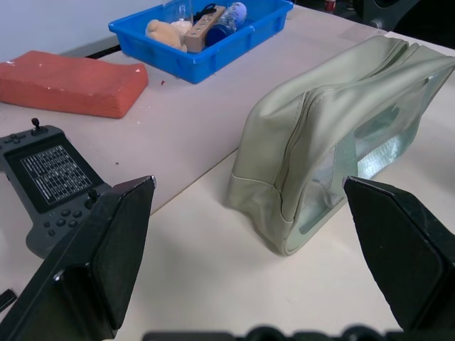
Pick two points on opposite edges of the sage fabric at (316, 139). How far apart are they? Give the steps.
Real span ≈ 25.3 cm
Edge pixels: (240, 210), (419, 45)
Apparent span = sqrt((419 - 240)^2 + (210 - 45)^2) = 243 px
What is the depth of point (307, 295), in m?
0.263
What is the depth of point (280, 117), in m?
0.219
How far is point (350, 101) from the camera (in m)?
0.206
